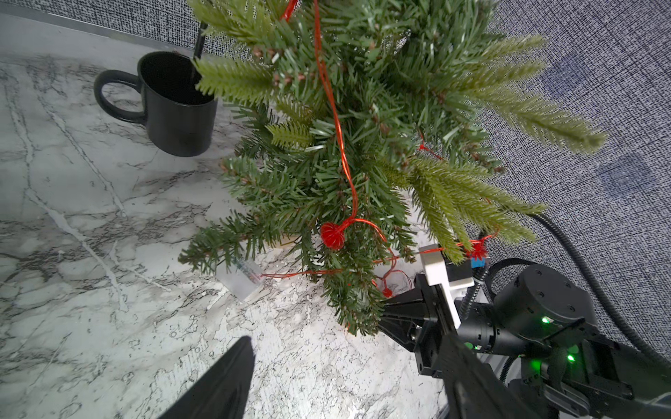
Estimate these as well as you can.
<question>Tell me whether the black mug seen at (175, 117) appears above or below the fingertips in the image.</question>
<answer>Above.</answer>
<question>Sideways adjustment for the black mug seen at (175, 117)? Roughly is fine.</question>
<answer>Left: 8 inches.</answer>
